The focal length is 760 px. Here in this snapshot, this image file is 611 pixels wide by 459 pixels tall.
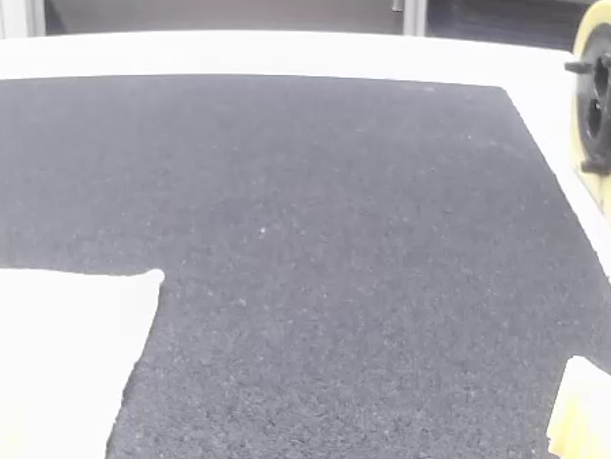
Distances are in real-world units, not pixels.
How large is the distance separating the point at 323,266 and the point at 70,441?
216 mm

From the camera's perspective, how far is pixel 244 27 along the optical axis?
1.451 metres

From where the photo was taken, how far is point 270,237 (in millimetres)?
535

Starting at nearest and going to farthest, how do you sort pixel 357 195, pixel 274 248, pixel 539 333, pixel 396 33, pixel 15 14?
pixel 539 333 → pixel 274 248 → pixel 357 195 → pixel 396 33 → pixel 15 14

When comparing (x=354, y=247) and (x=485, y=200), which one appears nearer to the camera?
(x=354, y=247)

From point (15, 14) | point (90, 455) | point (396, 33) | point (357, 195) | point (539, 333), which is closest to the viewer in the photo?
point (90, 455)

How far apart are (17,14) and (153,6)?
8.194 feet

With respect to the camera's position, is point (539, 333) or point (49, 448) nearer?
point (49, 448)

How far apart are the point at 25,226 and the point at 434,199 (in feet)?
1.057

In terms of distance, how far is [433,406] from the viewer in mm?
384

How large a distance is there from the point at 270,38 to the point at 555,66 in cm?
41.5

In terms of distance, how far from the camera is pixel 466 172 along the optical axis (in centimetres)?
64.6

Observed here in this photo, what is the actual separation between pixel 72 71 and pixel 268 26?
2.033 feet

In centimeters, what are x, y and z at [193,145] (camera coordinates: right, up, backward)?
(-10.1, 7.7, -67.7)

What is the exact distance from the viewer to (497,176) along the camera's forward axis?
641 millimetres

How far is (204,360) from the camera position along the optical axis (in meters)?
0.414

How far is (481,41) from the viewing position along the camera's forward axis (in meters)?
3.003

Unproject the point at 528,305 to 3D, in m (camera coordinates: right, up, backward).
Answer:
(0.145, -0.048, -0.468)

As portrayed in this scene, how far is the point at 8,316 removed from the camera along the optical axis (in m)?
0.440

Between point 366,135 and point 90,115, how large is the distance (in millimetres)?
283

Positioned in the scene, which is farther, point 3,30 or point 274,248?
point 3,30

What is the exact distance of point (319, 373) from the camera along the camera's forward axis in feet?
1.332

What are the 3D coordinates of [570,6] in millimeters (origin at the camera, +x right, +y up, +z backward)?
(1133, 957, -2862)
